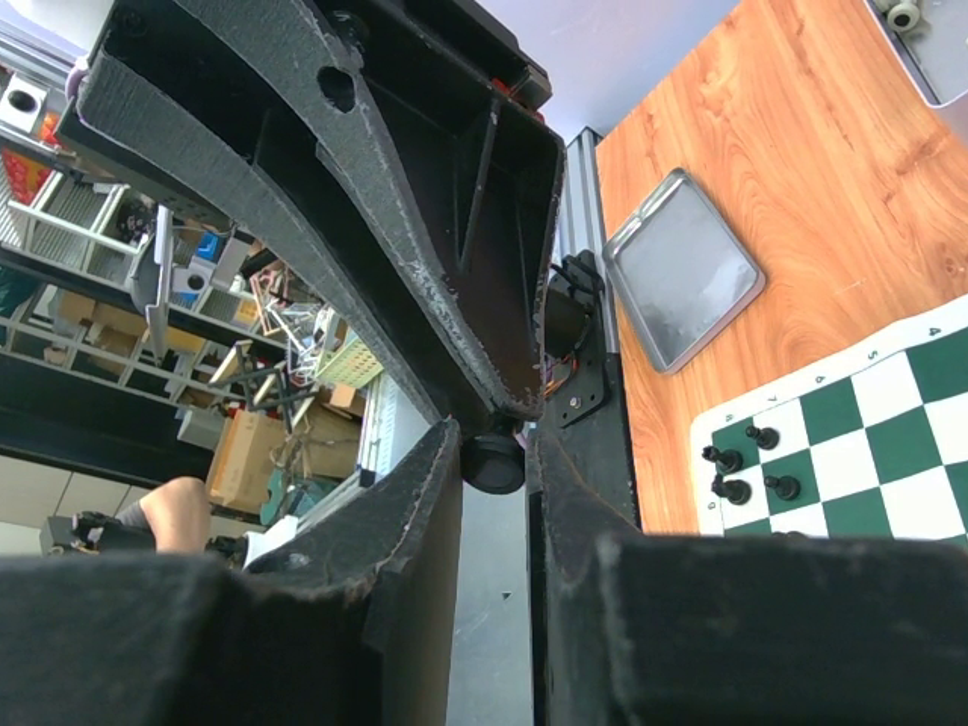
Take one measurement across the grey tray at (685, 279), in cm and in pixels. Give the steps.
Physical size ≈ 12.0 cm
Edges: (628, 313), (727, 224)
Apparent size = sqrt((727 - 628)^2 + (313 - 224)^2) = 133 px
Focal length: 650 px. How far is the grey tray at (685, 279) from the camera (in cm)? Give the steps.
Distance = focal length * physical size / apparent size = 650 * 12.0 / 133 = 58.6 cm
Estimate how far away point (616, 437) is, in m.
0.574
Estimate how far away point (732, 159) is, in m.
0.583
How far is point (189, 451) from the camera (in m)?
4.208
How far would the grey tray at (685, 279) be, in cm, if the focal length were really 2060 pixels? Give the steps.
Distance = focal length * physical size / apparent size = 2060 * 12.0 / 133 = 185.9 cm
